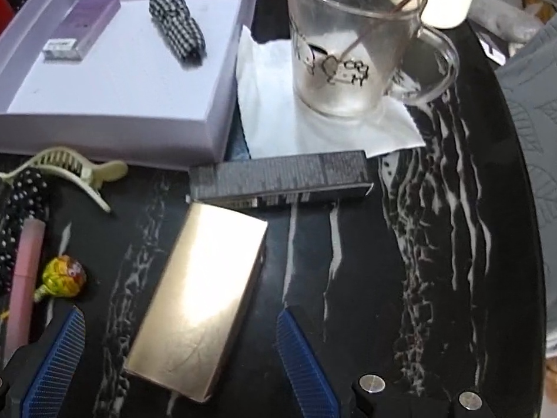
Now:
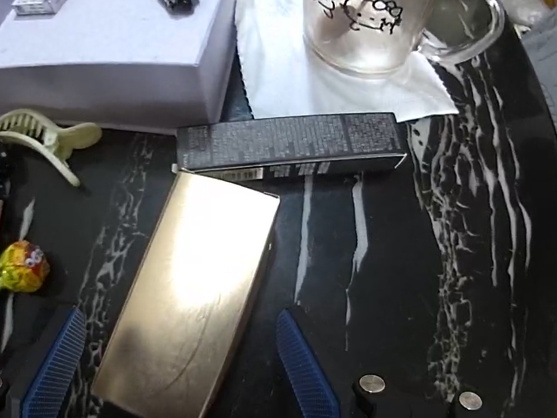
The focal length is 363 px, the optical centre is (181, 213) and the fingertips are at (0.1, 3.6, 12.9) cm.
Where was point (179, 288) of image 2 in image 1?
[192, 290]
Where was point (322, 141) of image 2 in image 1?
[304, 176]
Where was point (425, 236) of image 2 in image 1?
[392, 250]
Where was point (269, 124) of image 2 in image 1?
[262, 163]
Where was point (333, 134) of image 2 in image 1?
[312, 170]
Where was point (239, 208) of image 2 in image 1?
[237, 229]
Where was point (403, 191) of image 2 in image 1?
[374, 214]
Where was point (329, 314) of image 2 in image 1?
[312, 313]
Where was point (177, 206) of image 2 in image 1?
[190, 229]
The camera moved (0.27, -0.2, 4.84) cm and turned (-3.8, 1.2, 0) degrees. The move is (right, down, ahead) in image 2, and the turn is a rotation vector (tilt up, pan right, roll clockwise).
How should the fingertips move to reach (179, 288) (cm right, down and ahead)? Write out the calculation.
Match in image 1: (192, 290)
Lens distortion: small
With the camera's turn undone = (192, 290) rotated by (3.8, -1.2, 0) degrees = (184, 265)
Parallax in y = 265 - 288 = -23 px
Pixels from centre = 265 - 213 = 52 px
Depth = (focal length · move down - pixels from centre · move ahead) / parallax = (363 · (-0.2) - 52 · 4.84) / (-23) = (-72.6 - 251.68) / (-23) = -324.28 / (-23) = 14.1 cm
Right of the camera = (x - centre x) · depth / focal length = (179 - 181) · 14.1 / 363 = -0.1 cm
Down from the camera = (y - centre y) · depth / focal length = (288 - 213) · 14.1 / 363 = 2.9 cm
From the fingertips = (right, down, depth) - fingertips = (-0.1, 2.9, 14.1) - (0.1, 3.6, 12.9) = (-0.2, -0.7, 1.2) cm
If I closed now, would that point be between the fingertips? maybe
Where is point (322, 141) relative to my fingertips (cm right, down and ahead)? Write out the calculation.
Match in image 1: (304, 176)
Lens distortion: too large to triangulate
Depth ≈ 16.2 cm
Right of the camera ≈ 6.8 cm
Down from the camera ≈ -3.5 cm
From the fingertips = (right, down, depth) - fingertips = (6.8, -3.5, 16.2) - (0.1, 3.6, 12.9) = (6.7, -7.1, 3.3) cm
If I closed now, would that point be between the fingertips? no
